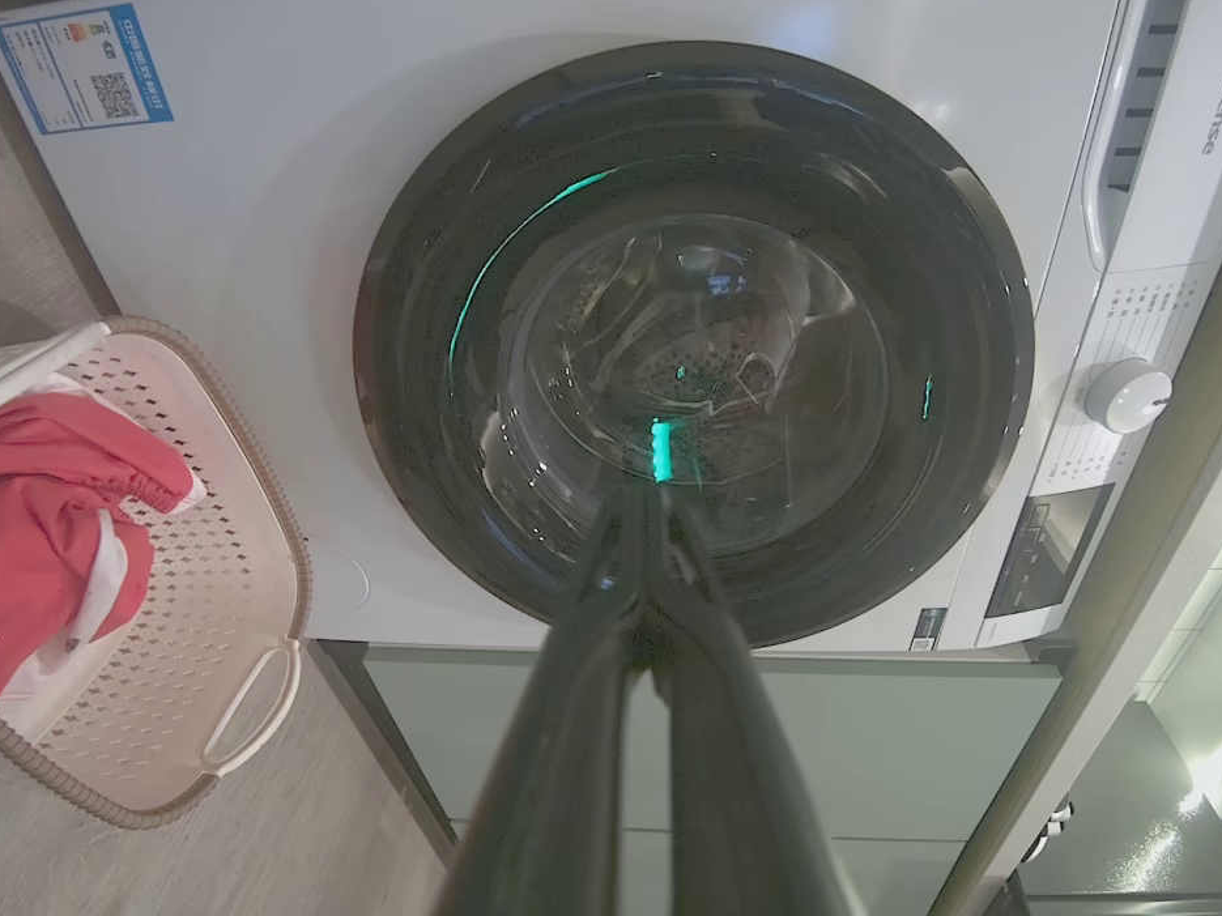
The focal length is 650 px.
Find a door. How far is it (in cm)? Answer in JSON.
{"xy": [690, 341], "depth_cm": 51.1}
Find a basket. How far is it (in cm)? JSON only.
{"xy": [245, 563], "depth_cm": 54.2}
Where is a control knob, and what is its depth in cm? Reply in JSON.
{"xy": [1127, 396], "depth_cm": 46.5}
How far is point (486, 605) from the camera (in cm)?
66.6
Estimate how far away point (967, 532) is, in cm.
55.4
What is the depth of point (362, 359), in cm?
46.8
